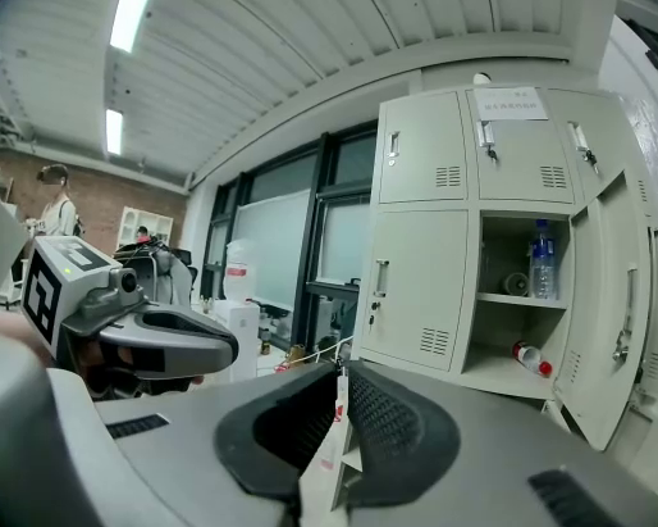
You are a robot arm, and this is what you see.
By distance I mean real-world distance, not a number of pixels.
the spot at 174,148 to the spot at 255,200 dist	2.02 metres.
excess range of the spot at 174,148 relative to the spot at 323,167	0.88 metres.
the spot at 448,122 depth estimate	0.48 metres.
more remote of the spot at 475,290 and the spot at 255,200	The spot at 255,200.
